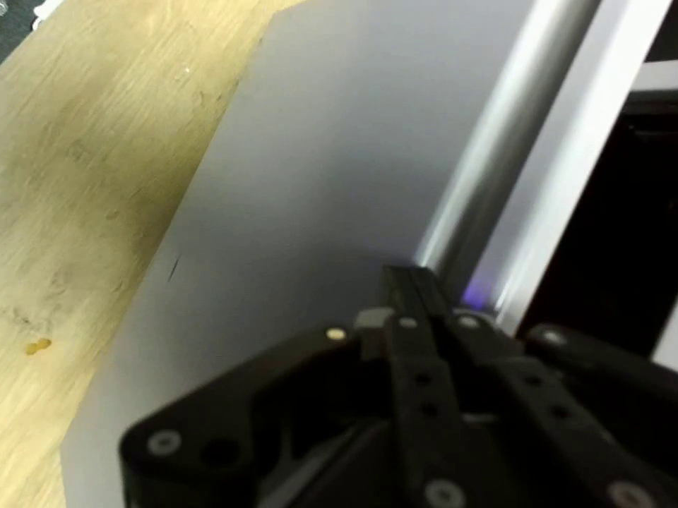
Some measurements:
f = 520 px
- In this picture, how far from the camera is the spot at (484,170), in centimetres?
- Estimated at 17.3 cm.
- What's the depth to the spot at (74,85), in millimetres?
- Approximately 396 mm.
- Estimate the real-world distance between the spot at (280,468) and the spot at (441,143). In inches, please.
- I get 4.8 in.
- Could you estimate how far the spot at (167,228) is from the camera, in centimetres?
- Maybe 45.2 cm.
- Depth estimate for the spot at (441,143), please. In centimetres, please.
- Close to 18.5 cm.
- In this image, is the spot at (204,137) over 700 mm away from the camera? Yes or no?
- no
